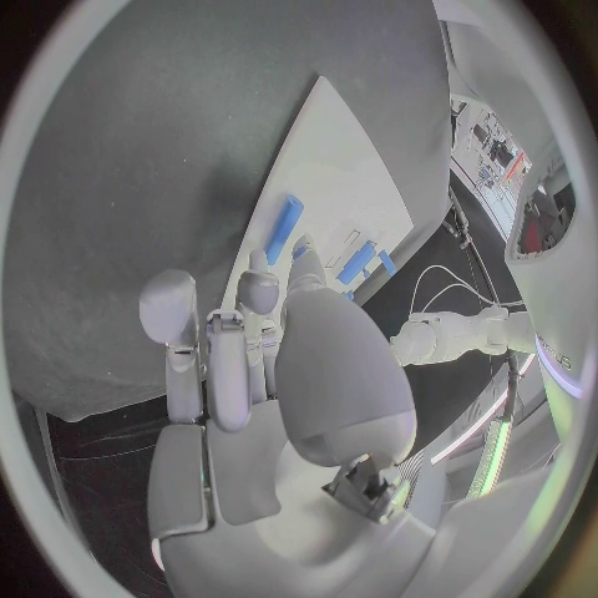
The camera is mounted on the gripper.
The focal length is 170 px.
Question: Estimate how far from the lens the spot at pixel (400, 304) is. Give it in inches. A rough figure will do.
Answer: 30 inches

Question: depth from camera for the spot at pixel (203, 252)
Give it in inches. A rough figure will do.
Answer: 5 inches

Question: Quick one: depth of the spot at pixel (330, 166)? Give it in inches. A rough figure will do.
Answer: 5 inches

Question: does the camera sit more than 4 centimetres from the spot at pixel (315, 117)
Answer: Yes

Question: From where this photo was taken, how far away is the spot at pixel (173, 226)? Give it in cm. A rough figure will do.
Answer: 9 centimetres

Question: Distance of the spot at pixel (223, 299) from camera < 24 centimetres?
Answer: Yes

